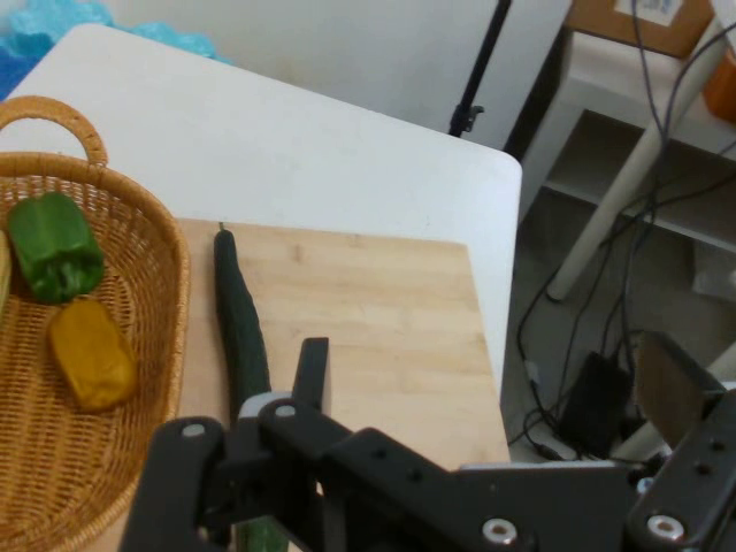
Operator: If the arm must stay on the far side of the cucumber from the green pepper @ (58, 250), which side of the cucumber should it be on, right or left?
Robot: right
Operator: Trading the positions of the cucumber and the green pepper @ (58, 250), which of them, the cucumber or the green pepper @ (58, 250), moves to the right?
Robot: the green pepper
